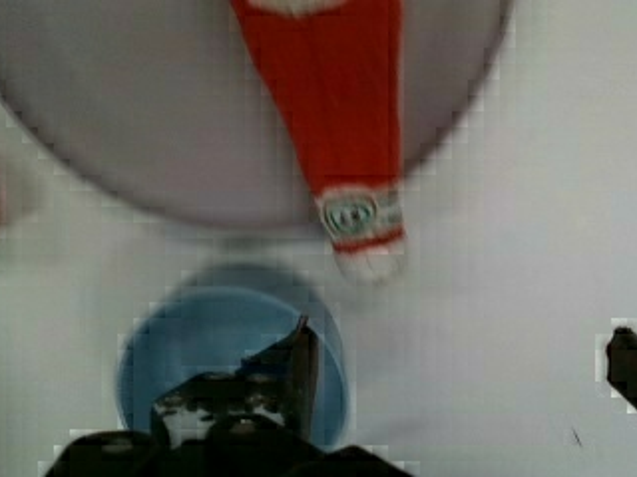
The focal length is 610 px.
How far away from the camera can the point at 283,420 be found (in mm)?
109

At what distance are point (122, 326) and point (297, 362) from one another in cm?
21.4

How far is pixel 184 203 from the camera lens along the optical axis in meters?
0.303

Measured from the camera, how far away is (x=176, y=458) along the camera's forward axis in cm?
10.1

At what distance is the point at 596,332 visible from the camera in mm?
296

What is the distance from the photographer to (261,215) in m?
0.302

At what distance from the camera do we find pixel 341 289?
0.313 meters

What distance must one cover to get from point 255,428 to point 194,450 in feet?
0.039

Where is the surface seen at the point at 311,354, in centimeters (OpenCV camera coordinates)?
(-0.2, 2.7, 14.3)

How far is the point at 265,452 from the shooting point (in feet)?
0.308

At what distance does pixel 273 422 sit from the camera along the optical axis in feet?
0.343

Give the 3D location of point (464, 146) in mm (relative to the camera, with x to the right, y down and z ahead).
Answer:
(76, -48, 315)

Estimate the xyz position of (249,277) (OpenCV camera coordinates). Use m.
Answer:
(-0.035, 0.020, 0.314)

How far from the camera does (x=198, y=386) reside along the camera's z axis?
12.1cm

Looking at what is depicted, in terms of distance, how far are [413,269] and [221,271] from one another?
0.321 ft
